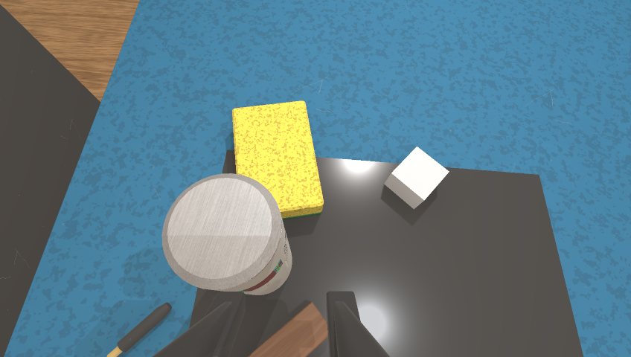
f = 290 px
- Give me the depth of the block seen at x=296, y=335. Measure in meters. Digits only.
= 0.214
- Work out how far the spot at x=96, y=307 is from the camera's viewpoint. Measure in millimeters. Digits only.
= 235
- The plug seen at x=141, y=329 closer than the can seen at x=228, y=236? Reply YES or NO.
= NO
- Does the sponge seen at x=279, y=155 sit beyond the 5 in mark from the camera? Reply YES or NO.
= YES
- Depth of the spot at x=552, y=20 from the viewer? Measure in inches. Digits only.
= 15.1
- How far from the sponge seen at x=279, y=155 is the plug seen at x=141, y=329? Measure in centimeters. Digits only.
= 17.1
